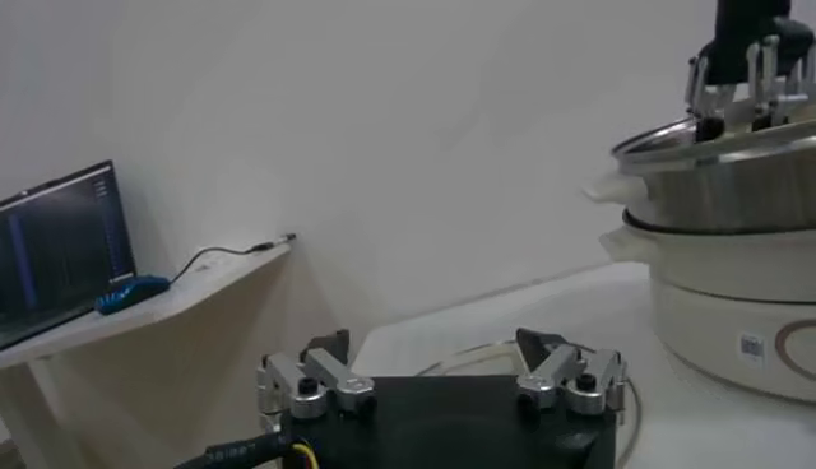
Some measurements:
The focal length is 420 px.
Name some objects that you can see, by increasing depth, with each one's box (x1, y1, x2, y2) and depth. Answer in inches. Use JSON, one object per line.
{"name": "white electric steamer pot", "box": [584, 120, 816, 401], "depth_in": 12.3}
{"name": "blue computer mouse", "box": [94, 275, 171, 315], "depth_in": 22.4}
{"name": "black laptop", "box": [0, 162, 135, 349], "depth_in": 31.8}

